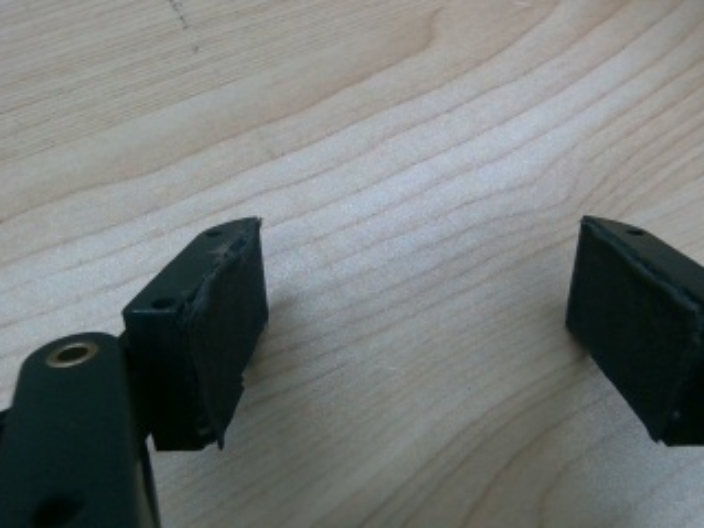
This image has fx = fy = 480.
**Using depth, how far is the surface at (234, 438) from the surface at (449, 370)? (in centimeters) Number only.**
4.5

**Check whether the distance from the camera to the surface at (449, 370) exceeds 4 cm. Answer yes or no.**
Yes

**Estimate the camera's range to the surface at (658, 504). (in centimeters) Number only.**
8.5

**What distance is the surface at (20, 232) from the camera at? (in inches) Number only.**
4.6

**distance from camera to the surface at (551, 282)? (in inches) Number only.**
4.1

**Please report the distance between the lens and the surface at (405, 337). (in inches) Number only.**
4.0

